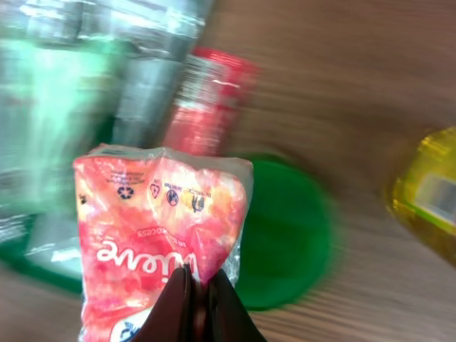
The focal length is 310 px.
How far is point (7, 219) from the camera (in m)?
0.232
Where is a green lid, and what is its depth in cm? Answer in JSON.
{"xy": [285, 247], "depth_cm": 19.7}
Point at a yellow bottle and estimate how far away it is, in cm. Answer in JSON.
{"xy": [446, 196], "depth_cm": 12.6}
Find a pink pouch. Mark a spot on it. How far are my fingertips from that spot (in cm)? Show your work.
Where the fingertips would meet: at (198, 283), depth: about 9.5 cm
Pink pouch: at (162, 198), depth: about 9.2 cm
Forward = object depth - fingertip depth = 9.2 - 9.5 = -0.3 cm
Right of the fingertips: about -1.1 cm
Down from the fingertips: about -2.7 cm
Total distance = sqrt(forward^2 + right^2 + down^2) = sqrt((-0.3)^2 + (-1.1)^2 + (-2.7)^2) = 2.9 cm
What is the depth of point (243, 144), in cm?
20.0
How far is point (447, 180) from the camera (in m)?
0.129
